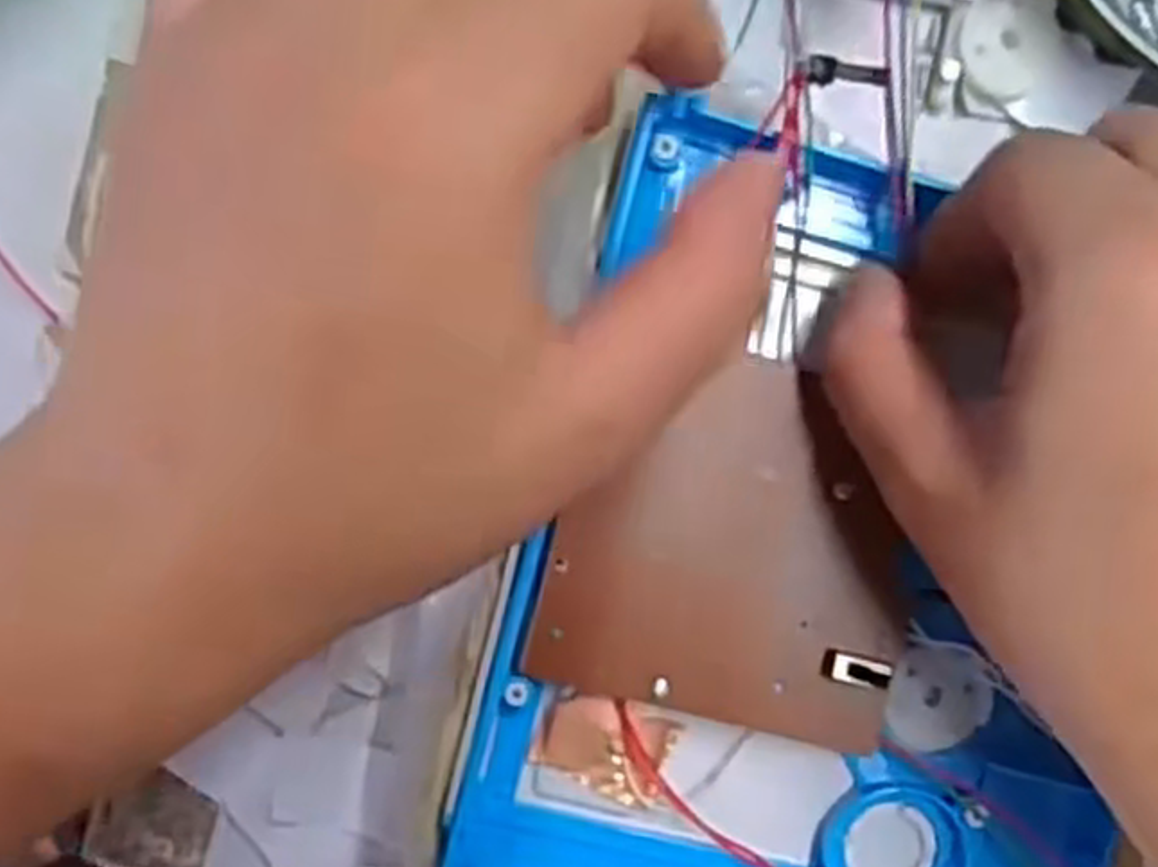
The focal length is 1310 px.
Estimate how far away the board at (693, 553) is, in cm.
26.1
